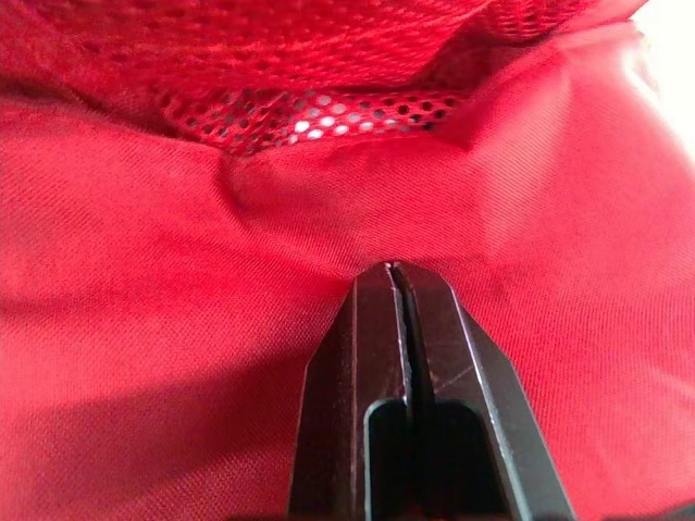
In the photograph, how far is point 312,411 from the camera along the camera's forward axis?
0.200 feet

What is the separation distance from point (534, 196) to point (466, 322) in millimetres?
48

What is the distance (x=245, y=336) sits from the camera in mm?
86

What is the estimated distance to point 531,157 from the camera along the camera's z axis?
10.4 centimetres

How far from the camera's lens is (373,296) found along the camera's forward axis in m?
0.075

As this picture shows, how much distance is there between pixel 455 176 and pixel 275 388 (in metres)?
0.062

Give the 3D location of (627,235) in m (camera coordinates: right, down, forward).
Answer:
(0.067, -0.006, 0.102)

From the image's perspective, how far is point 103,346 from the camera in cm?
8.1

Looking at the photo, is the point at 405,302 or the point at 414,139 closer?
the point at 405,302

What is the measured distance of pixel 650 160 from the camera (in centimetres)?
10.6

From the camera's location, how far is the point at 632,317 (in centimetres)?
9.5

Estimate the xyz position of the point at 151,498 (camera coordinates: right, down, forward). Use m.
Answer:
(-0.035, 0.042, 0.075)

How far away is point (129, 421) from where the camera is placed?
7.9 cm

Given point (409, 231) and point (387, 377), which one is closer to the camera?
point (387, 377)

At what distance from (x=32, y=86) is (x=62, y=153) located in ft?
0.057

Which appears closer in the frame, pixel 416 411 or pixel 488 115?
pixel 416 411

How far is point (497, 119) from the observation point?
104mm

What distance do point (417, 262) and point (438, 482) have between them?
51 mm

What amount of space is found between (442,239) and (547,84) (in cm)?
5.2

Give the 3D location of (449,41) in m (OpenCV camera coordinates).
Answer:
(0.026, -0.056, 0.108)

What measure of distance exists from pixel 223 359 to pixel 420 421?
0.137 ft
